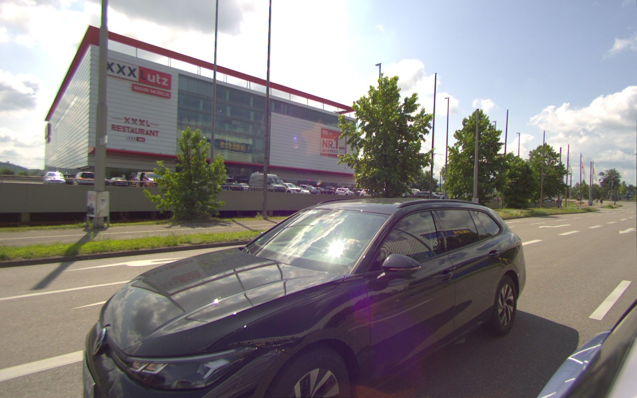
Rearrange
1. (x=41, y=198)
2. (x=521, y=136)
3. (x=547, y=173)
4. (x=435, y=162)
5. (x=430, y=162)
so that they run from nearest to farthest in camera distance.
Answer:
1. (x=41, y=198)
2. (x=430, y=162)
3. (x=435, y=162)
4. (x=547, y=173)
5. (x=521, y=136)

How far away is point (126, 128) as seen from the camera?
64.0 metres

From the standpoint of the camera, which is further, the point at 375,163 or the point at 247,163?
the point at 247,163

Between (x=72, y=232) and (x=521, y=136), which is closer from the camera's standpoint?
(x=72, y=232)

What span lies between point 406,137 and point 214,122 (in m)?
13.9

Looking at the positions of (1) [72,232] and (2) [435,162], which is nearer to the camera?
(1) [72,232]

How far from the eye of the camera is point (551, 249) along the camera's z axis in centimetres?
942

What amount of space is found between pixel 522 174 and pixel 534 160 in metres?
13.3

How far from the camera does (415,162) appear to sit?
23.4m

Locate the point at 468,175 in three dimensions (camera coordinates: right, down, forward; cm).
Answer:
(1722, -214, 3670)

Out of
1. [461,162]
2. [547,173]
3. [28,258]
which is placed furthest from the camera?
[547,173]

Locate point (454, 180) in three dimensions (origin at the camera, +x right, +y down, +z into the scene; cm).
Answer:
(1511, -147, 3543)

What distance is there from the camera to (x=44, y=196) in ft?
49.9

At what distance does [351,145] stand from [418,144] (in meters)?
5.33

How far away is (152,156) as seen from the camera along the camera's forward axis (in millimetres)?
63010

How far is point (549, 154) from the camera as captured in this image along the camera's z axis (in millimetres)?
51784

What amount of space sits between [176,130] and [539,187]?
66129 mm

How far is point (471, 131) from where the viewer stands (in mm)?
34177

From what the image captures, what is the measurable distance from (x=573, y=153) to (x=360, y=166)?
56812mm

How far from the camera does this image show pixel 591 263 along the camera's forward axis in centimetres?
759

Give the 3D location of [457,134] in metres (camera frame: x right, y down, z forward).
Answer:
(15.85, -6.52, 36.50)

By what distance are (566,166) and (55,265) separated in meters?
61.5

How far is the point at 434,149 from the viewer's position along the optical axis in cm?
2525
